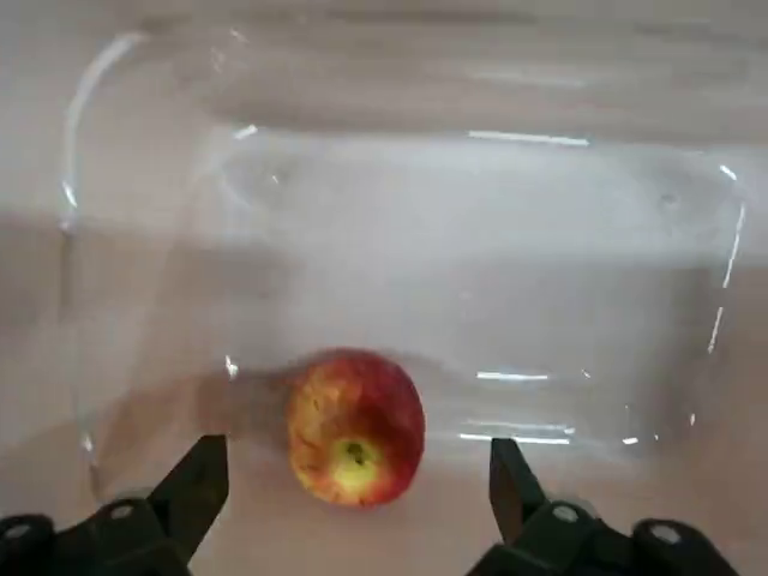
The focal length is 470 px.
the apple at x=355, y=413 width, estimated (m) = 0.06
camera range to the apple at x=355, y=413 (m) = 0.20
